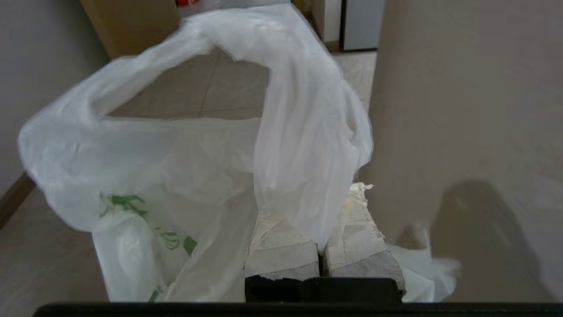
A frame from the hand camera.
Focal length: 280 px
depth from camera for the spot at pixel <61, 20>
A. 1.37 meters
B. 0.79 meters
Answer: A. 1.37 meters
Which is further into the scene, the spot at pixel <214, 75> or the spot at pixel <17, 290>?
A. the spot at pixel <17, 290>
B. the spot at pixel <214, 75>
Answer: B. the spot at pixel <214, 75>
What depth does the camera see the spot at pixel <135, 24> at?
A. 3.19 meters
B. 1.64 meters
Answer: B. 1.64 meters
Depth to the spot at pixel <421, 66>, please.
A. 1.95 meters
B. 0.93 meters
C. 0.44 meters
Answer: C. 0.44 meters
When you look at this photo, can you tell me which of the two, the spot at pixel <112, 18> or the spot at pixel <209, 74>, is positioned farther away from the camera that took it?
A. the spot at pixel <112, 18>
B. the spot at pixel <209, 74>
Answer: B. the spot at pixel <209, 74>
